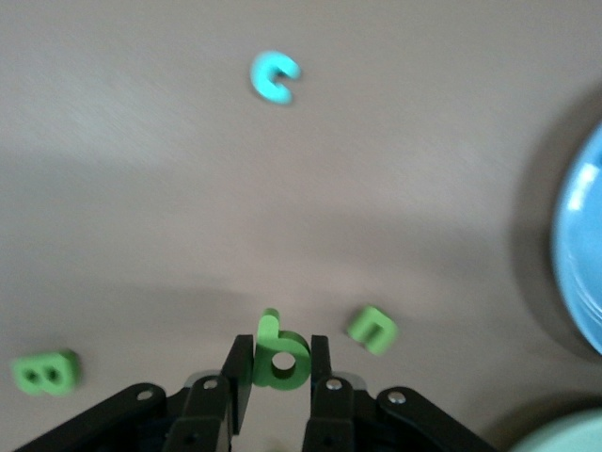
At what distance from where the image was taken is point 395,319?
0.763 feet

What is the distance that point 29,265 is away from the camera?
0.214 meters

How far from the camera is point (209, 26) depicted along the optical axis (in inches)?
7.96

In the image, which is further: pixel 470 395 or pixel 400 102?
pixel 470 395

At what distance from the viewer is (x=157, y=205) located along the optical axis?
8.42 inches

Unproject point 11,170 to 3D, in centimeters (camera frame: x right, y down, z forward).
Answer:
(-16.7, -3.4, 20.6)

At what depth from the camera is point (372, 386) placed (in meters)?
0.238

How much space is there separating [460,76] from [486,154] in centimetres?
4.9

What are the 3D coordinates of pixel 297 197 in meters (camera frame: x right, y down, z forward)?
(-0.004, -0.020, 0.218)

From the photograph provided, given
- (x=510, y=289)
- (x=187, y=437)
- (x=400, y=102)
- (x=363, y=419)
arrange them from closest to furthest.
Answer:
(x=187, y=437), (x=363, y=419), (x=400, y=102), (x=510, y=289)

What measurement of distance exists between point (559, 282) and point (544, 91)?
12.1 cm

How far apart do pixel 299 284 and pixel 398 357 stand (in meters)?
0.081

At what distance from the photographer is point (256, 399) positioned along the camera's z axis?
0.235m

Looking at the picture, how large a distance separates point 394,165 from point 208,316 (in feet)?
0.481

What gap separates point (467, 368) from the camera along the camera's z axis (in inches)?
9.45

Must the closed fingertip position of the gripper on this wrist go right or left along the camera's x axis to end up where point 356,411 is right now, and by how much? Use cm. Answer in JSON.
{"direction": "right", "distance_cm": 2.6}

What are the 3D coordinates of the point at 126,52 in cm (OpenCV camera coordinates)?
(-9.9, -9.9, 20.2)

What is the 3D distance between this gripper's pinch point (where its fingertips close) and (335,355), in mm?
78

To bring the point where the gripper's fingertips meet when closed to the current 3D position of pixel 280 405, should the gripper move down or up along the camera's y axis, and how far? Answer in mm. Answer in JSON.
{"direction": "down", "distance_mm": 52}

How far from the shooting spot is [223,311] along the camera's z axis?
0.225m

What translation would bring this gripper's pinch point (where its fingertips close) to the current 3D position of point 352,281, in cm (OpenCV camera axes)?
(4.0, -3.1, 6.3)

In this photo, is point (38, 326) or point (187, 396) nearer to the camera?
point (187, 396)

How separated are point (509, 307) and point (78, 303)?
27.1 centimetres

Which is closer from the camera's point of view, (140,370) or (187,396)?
(187,396)

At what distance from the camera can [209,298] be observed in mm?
224

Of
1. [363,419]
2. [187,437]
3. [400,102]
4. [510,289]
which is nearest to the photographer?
[187,437]

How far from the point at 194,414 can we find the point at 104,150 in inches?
6.66
